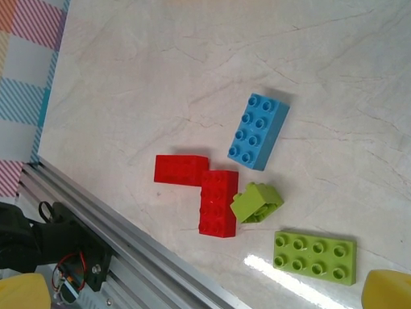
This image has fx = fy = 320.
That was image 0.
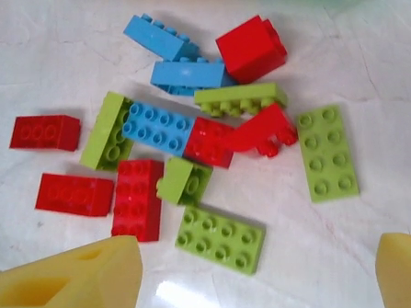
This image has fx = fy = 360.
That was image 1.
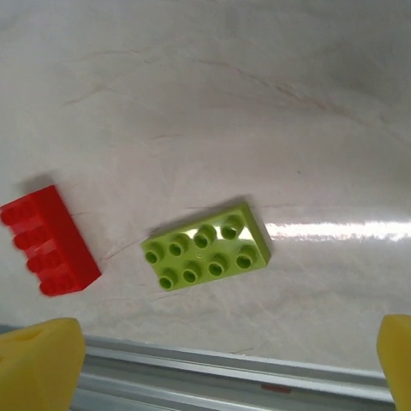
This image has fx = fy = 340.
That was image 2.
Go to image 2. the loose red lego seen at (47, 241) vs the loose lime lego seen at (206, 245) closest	loose lime lego
